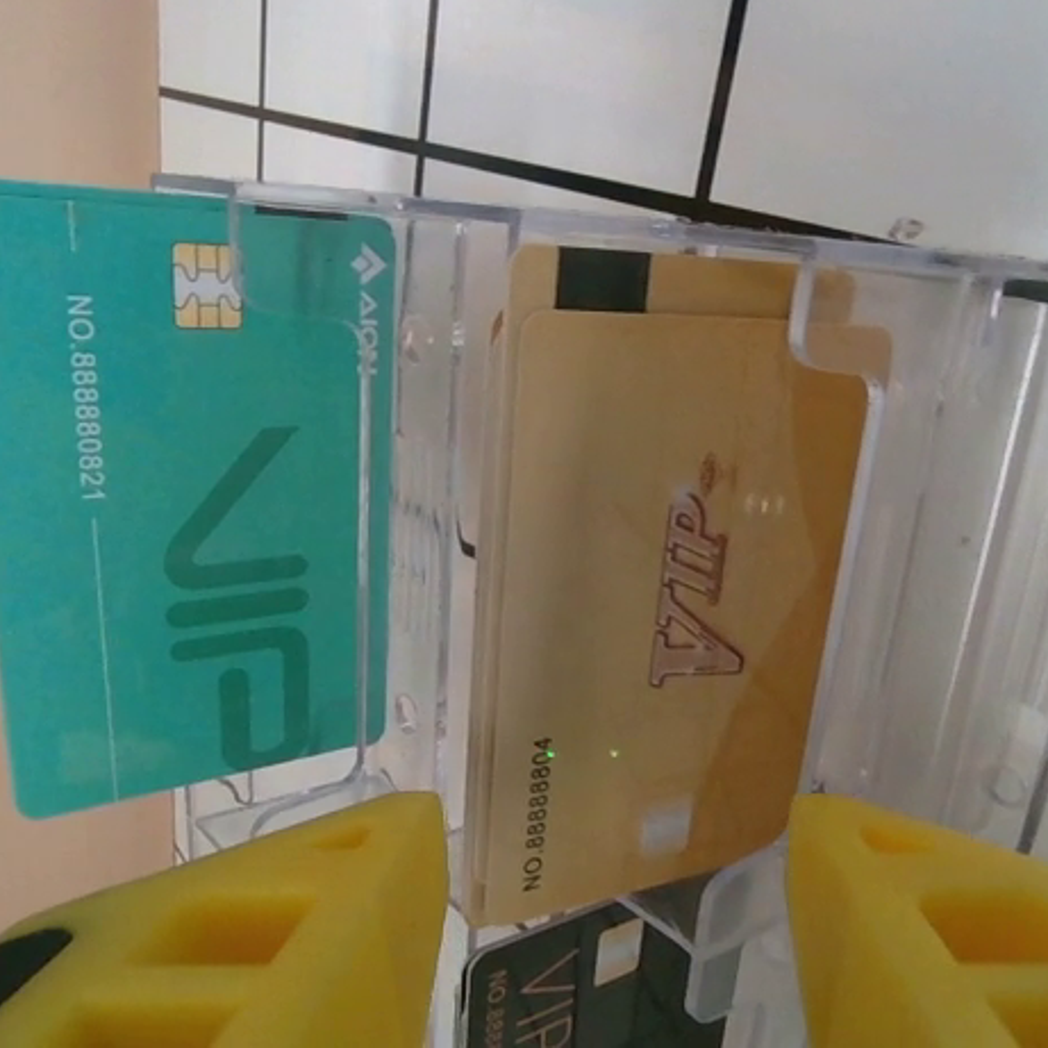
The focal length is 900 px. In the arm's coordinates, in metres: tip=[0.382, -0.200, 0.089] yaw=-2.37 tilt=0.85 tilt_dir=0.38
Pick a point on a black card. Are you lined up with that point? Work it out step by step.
Black card: pixel (594, 978)
Going straight down, the gripper lands at: (966, 660)
Error right in the picture ≈ -0.028 m
Error up in the picture ≈ -0.044 m
Picture right, in the arm's axes = (cos(yaw), sin(yaw)) = (cos(-2.37), sin(-2.37)) = (-0.717, -0.697)
Picture up, in the arm's axes = (-sin(yaw), cos(yaw)) = (0.697, -0.717)
Move = error right × picture right + error up × picture up = -0.028 × (-0.717, -0.697) + (-0.044) × (0.697, -0.717) = (-0.011, 0.051) m
New position = tip + move = (0.382, -0.200) + (-0.011, 0.051) = (0.371, -0.149) m
Distance to move = √((-0.011)² + 0.051²) = 0.052 m
Lined up (within 0.02 m)? 0.052 ≥ 0.02, so no
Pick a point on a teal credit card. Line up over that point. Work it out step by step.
Teal credit card: pixel (180, 489)
Going straight down, the gripper lands at: (966, 660)
Error right in the picture ≈ -0.062 m
Error up in the picture ≈ 0.032 m
Picture right, in the arm's axes = (cos(yaw), sin(yaw)) = (cos(-2.37), sin(-2.37)) = (-0.717, -0.697)
Picture up, in the arm's axes = (-sin(yaw), cos(yaw)) = (0.697, -0.717)
Move = error right × picture right + error up × picture up = -0.062 × (-0.717, -0.697) + 0.032 × (0.697, -0.717) = (0.067, 0.020) m
New position = tip + move = (0.382, -0.200) + (0.067, 0.020) = (0.449, -0.180) m
Distance to move = √(0.067² + 0.020²) = 0.070 m
Lined up before moving (within 0.02 m)? 0.070 ≥ 0.02, so no
